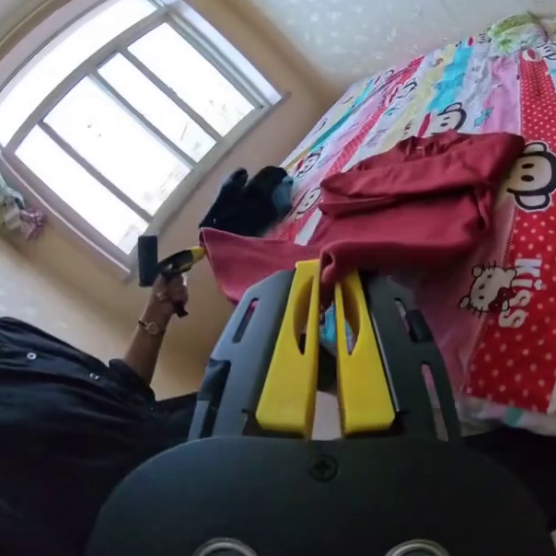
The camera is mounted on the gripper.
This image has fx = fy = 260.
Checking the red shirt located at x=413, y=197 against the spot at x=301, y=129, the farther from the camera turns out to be the spot at x=301, y=129.
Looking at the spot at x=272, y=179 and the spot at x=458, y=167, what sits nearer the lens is the spot at x=458, y=167.
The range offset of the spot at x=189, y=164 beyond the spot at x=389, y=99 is 0.86 metres.
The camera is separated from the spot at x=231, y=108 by 1.81 metres.
